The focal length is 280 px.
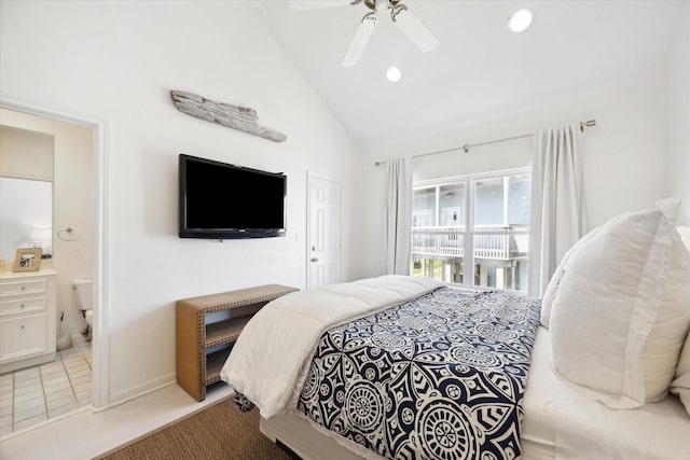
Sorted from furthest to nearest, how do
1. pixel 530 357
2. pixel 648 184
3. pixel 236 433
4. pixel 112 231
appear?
1. pixel 648 184
2. pixel 112 231
3. pixel 236 433
4. pixel 530 357

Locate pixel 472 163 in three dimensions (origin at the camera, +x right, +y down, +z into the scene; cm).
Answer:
(156, -82, 342)

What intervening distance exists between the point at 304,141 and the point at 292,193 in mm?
698

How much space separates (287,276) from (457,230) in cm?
224

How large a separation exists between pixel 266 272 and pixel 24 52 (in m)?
2.32

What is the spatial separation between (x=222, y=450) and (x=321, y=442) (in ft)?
2.27

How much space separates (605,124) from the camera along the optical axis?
2652 millimetres

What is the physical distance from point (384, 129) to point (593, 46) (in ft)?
7.35

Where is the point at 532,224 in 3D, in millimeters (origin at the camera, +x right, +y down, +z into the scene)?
(1965, -57, 2939)

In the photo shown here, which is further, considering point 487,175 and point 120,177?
point 487,175

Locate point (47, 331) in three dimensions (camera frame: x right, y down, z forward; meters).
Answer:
(-2.71, 0.93, 2.56)

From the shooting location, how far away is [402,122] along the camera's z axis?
376cm

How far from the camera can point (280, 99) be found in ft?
10.6

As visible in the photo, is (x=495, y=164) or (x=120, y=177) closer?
(x=120, y=177)

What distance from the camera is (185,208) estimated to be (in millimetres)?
2281

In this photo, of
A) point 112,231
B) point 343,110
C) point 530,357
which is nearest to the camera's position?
point 530,357

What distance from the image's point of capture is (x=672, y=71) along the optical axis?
2227 millimetres

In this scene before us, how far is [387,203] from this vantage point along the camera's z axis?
4.05 meters

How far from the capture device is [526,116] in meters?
3.05

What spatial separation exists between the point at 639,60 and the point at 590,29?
1.80 feet

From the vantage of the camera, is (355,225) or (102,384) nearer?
(102,384)

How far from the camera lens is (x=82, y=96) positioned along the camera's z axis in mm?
1888

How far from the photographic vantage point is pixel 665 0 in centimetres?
202
